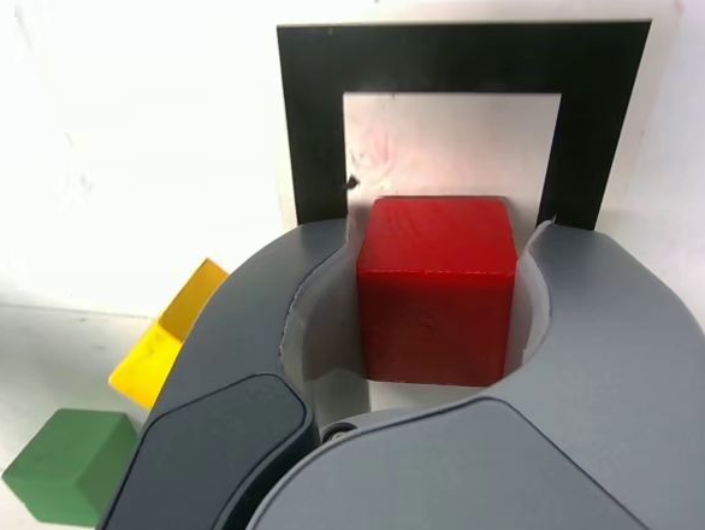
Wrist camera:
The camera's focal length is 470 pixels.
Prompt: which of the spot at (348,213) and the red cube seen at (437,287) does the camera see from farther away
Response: The spot at (348,213).

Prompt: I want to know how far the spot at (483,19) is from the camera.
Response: About 0.123 metres.

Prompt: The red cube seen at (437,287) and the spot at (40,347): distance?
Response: About 0.204 metres.

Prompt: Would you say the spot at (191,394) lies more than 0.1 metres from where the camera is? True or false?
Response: False.

